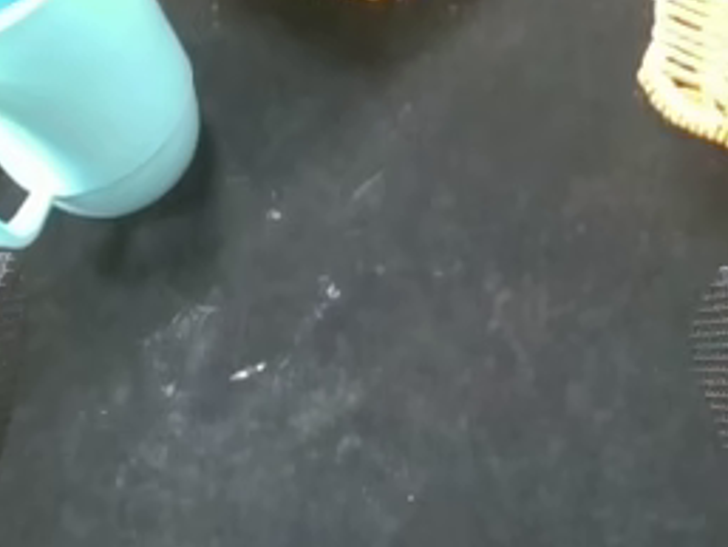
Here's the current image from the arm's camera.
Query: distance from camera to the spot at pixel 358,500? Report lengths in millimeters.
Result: 252
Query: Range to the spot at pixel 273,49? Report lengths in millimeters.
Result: 353
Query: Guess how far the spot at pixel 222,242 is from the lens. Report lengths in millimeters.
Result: 310
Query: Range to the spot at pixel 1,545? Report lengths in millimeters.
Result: 270
